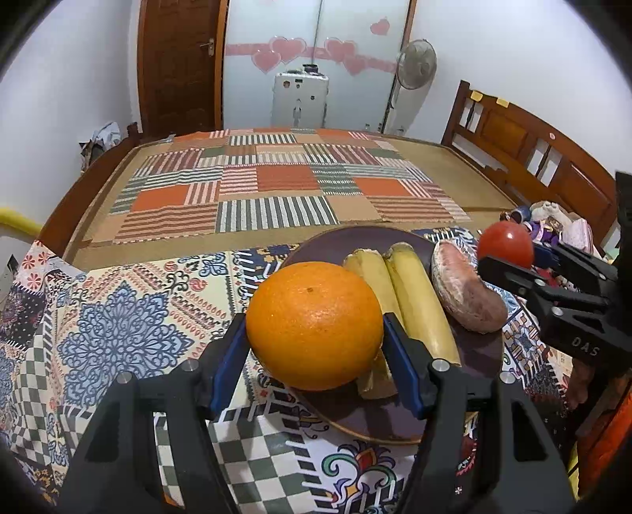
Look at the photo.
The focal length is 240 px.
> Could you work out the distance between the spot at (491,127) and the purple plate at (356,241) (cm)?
around 146.0cm
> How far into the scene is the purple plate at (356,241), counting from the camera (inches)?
around 8.9in
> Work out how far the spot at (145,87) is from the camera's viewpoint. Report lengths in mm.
around 1516mm
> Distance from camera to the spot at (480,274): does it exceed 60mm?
yes
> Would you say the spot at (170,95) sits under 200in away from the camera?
yes
